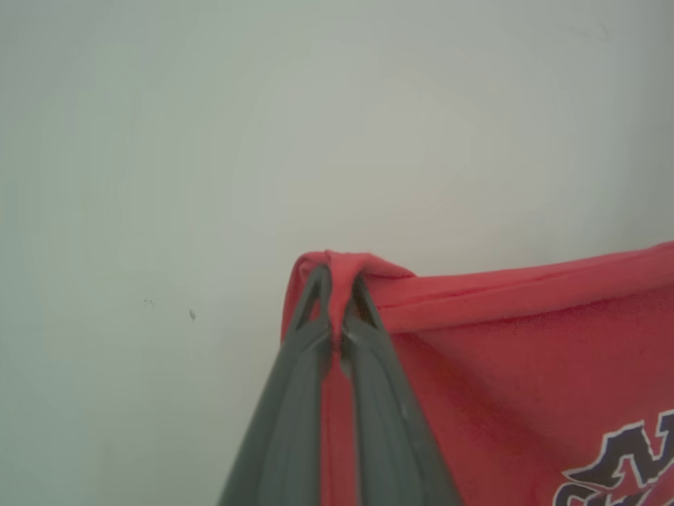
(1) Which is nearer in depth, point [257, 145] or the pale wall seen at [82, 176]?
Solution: pale wall seen at [82, 176]
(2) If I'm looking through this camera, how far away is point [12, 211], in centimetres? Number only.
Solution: 20.2
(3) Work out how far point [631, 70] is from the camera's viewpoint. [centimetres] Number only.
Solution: 42.5
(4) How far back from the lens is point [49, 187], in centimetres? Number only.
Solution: 20.9
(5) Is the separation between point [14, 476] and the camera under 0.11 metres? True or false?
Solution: False
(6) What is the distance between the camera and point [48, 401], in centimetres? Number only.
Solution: 23.0
